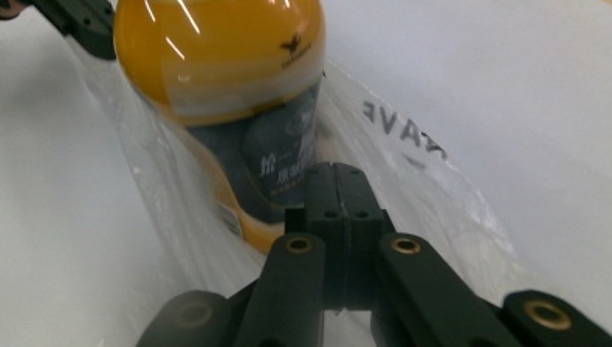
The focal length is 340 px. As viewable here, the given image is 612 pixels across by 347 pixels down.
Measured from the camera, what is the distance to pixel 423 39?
0.858 ft

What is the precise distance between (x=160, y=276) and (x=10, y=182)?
0.438 ft

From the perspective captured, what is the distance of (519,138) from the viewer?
0.21m

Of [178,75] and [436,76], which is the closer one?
[178,75]

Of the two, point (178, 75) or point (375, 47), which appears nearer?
point (178, 75)

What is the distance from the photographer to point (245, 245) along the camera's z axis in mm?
182

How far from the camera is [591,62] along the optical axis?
237 millimetres

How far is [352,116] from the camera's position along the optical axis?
8.89 inches

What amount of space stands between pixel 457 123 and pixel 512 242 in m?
0.08

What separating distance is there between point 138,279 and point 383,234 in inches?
5.87

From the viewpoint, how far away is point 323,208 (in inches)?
3.40

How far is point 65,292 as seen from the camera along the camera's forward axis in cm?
17.6

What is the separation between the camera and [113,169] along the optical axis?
21.6 cm

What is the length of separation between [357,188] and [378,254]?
0.03 meters

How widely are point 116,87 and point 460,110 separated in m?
0.25

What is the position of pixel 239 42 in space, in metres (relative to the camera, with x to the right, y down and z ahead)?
(-0.016, -0.032, 0.081)

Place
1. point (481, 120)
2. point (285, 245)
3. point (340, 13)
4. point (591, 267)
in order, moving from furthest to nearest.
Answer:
point (340, 13)
point (481, 120)
point (591, 267)
point (285, 245)

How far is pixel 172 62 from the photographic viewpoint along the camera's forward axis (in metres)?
0.08

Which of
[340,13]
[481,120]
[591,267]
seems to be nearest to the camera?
[591,267]

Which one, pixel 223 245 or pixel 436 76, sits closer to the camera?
pixel 223 245

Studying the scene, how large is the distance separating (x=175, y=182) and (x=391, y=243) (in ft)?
0.55

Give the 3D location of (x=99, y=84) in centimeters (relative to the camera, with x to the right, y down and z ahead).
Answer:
(-16.2, -7.0, 26.1)

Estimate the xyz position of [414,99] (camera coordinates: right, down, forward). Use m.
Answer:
(0.074, -0.050, 0.229)
